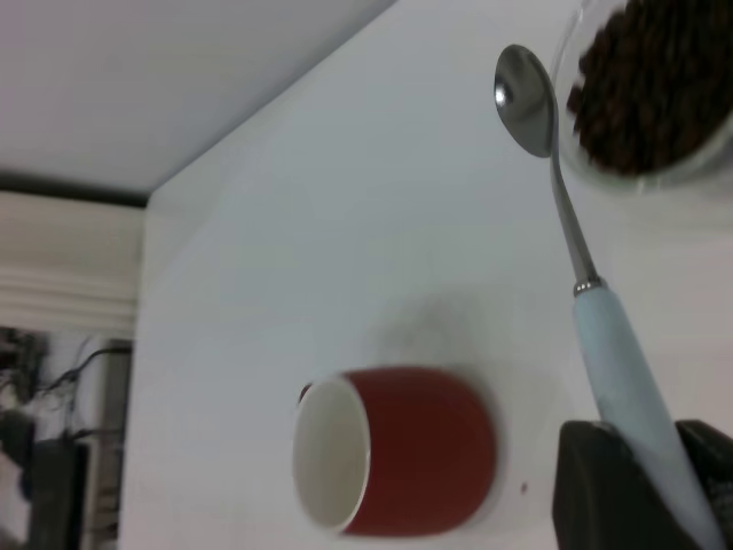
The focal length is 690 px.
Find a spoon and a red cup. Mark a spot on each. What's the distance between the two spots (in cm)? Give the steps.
Spoon: pixel (630, 401), depth ≈ 11.9 cm
Red cup: pixel (395, 452), depth ≈ 34.0 cm
Gap across the image ≈ 6.9 cm
Depth gap = 34.0 − 11.9 = 22.1 cm
Total distance = √(gap across the image² + depth gap²) = √(6.9² + 22.1²) = 23.2 cm
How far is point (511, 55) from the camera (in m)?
0.195
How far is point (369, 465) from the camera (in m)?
0.332
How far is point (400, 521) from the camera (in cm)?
35.3
